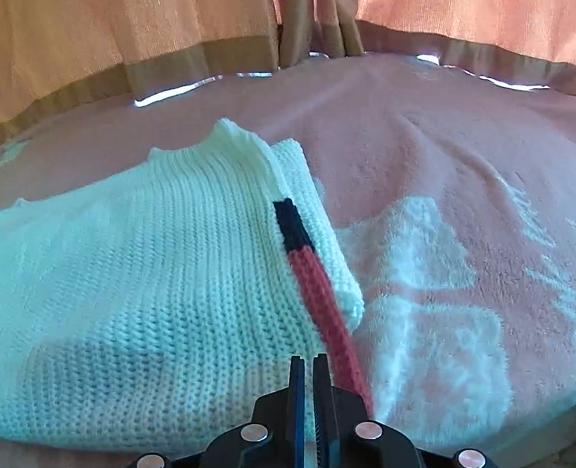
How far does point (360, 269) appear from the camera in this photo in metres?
0.21

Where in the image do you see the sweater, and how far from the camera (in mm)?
[115,289], 167 mm

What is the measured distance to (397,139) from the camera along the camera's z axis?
324 mm

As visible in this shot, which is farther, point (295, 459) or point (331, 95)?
point (331, 95)

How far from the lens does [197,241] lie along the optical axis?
0.616ft

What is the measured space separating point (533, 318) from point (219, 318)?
194 millimetres

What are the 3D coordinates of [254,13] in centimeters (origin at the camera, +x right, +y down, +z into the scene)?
(-5.6, -34.7, 42.9)

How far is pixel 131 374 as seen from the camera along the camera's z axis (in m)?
0.13

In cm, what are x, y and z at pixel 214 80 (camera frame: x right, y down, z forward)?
(-12.6, -26.7, 51.7)

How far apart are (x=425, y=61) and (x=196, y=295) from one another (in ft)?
1.97

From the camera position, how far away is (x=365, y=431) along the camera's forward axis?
2.70 inches

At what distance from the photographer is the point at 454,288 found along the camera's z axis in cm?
19.0

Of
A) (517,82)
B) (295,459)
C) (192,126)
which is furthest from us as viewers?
(517,82)

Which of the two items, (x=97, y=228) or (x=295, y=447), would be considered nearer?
(x=295, y=447)

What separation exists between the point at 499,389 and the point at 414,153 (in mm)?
233

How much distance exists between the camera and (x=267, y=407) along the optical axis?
0.278ft

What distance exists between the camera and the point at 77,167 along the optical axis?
36.7cm

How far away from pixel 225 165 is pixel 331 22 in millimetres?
414
